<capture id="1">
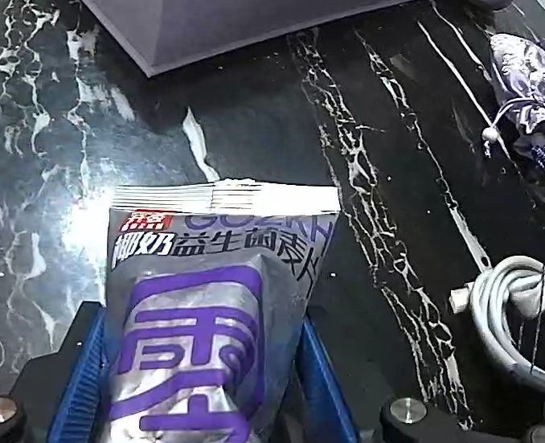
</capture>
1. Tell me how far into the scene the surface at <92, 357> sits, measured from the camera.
About 3.8 in.
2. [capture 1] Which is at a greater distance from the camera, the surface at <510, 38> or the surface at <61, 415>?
The surface at <510, 38>.
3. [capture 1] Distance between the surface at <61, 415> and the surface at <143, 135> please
About 4.3 in.
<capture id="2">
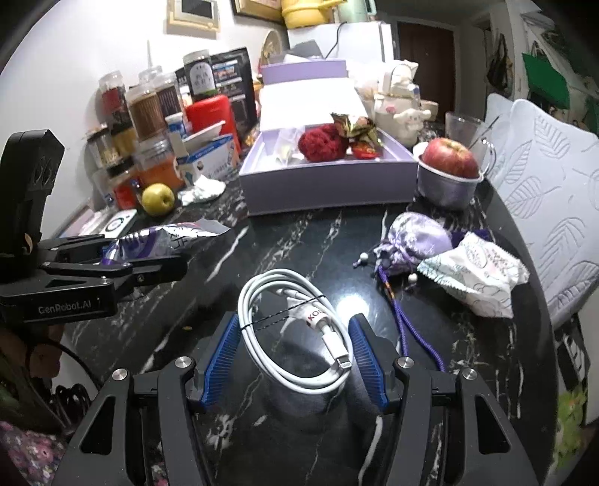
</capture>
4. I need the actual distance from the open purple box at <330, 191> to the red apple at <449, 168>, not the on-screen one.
About 5.9 in.
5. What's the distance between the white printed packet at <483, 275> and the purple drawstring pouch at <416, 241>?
About 2.6 in.
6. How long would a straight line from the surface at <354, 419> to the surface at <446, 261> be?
About 5.3 in.
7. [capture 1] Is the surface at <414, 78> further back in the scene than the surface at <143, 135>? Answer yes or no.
Yes.
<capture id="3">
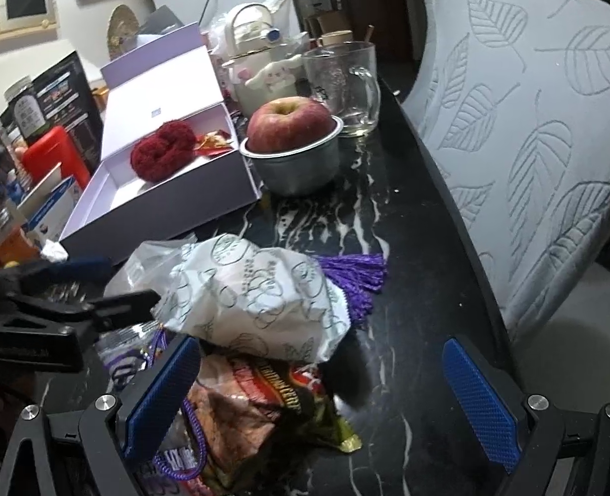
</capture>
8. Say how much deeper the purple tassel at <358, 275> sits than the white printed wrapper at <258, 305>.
About 3.0 in.
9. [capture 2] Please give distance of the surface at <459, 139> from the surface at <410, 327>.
About 12.2 in.
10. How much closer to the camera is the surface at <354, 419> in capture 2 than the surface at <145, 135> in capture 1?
2.0 in.
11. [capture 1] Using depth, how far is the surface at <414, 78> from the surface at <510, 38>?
About 2.5 in.
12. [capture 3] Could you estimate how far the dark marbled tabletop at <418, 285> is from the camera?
About 7.5 in.
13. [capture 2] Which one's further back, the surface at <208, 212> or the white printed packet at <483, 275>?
The surface at <208, 212>.
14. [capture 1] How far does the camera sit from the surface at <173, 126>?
About 6.7 in.
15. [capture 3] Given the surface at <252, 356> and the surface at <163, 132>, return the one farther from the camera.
The surface at <163, 132>.
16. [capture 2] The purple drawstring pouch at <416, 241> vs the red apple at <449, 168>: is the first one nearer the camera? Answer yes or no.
Yes.
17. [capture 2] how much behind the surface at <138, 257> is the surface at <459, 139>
About 4.6 in.
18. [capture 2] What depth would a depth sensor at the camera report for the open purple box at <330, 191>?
About 10.5 in.
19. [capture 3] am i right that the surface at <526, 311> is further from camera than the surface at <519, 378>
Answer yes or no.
Yes.
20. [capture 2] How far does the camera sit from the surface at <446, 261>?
About 6.1 in.
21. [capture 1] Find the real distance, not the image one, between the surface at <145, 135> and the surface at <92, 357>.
About 3.6 in.
